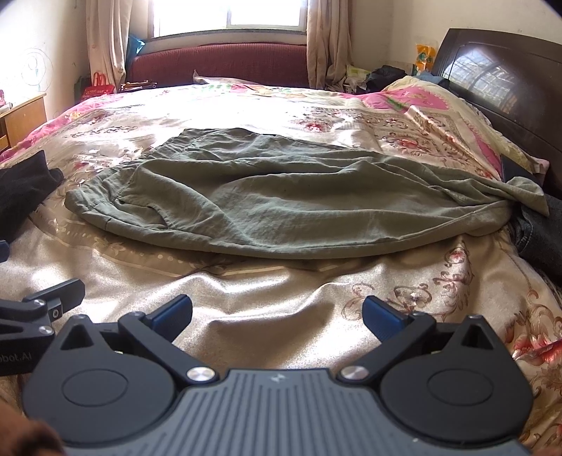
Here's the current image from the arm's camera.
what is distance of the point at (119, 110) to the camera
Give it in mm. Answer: I'd estimate 693 mm.
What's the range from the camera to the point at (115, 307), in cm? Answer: Roughly 17.7 cm from the viewpoint.
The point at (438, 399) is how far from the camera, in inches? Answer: Depth: 1.6 in.
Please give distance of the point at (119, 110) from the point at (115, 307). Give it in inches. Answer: Estimated: 32.1 in.
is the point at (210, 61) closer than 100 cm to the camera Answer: No
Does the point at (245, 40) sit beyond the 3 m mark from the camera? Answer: No
